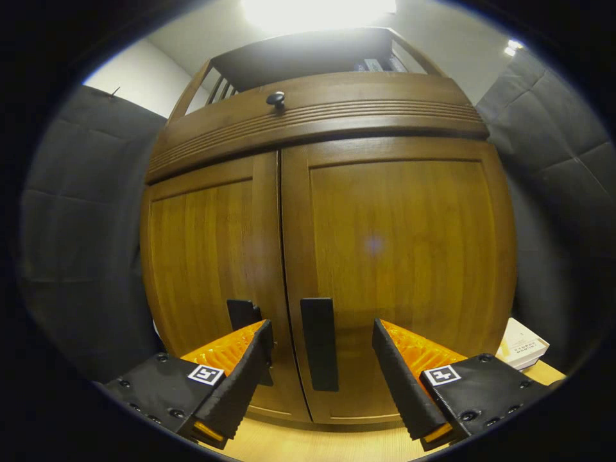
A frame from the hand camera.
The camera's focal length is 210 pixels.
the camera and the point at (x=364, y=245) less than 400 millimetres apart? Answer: yes
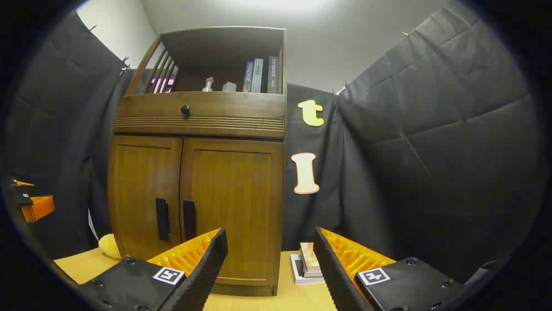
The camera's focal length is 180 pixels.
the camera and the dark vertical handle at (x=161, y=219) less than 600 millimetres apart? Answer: yes
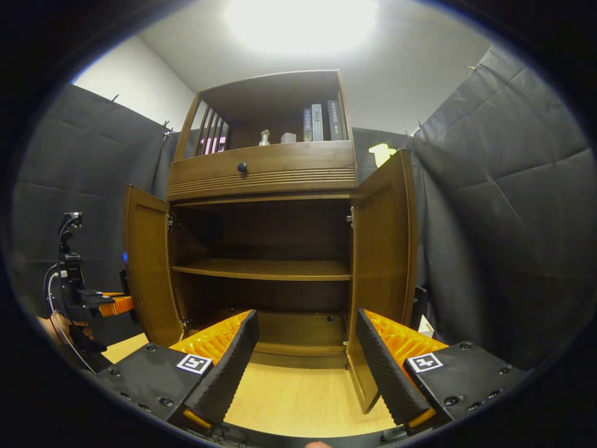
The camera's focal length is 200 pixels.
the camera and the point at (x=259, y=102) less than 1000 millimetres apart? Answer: yes
